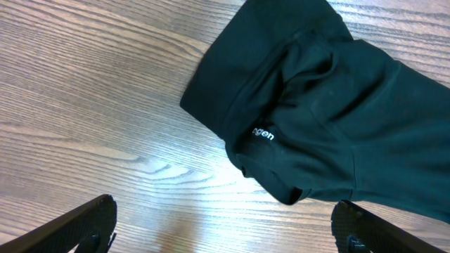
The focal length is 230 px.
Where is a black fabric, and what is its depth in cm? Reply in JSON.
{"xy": [328, 118], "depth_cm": 26.4}
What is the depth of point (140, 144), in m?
0.30
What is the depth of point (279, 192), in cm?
29.5
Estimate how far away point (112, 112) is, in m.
0.28
